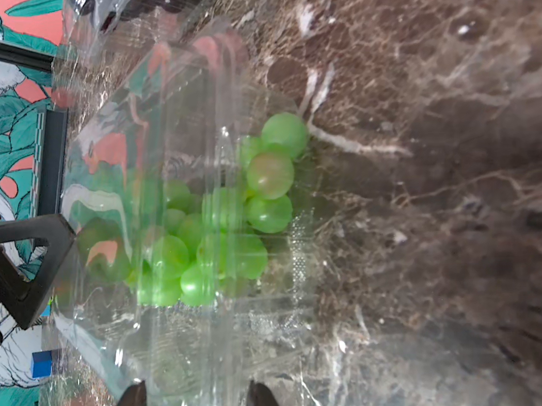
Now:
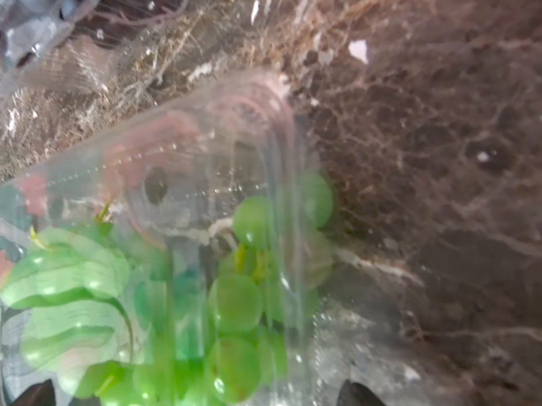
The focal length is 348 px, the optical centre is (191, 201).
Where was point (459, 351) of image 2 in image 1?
[439, 206]
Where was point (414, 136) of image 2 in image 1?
[409, 28]
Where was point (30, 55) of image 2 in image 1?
[111, 16]
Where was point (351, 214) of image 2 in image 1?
[357, 108]
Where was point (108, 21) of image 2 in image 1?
out of view
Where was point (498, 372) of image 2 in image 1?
[471, 217]
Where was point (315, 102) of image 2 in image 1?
[332, 20]
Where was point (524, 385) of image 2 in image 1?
[491, 223]
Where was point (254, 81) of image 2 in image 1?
[286, 16]
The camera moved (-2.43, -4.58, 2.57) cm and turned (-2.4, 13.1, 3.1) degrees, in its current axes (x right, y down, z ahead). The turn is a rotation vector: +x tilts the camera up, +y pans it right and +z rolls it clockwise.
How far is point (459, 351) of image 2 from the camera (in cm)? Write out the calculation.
Same point in image 1: (439, 206)
Lens distortion: small, but non-square pixels can throw off triangulation
Estimated depth ≈ 9.7 cm
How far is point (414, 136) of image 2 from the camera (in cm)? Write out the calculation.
Same point in image 1: (409, 28)
Lens distortion: small, but non-square pixels can throw off triangulation
Estimated depth ≈ 10.4 cm
